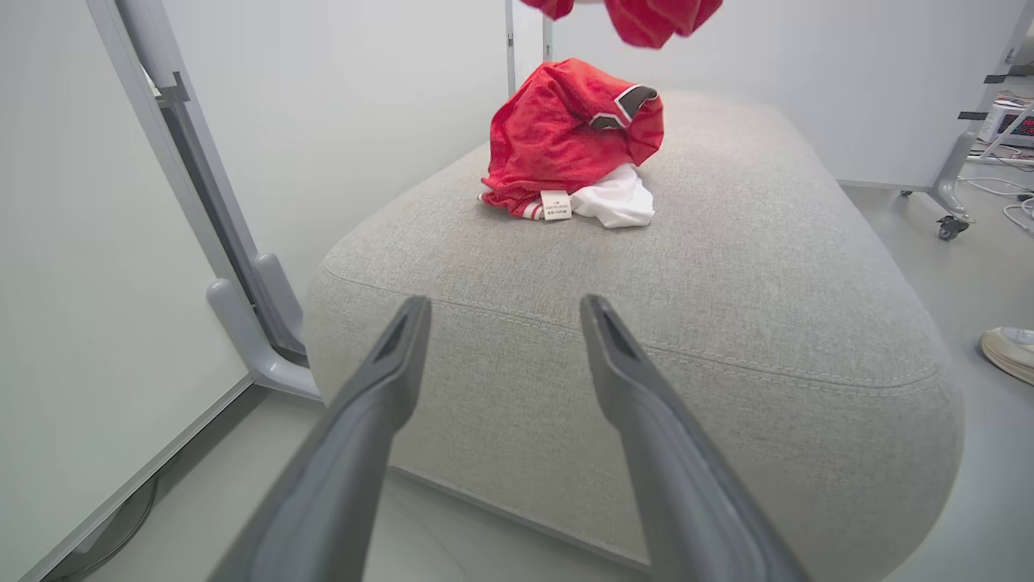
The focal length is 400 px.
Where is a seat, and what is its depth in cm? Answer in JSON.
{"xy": [646, 307], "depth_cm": 28.0}
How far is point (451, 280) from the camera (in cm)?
33.0
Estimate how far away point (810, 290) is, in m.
0.27
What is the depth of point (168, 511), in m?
0.52
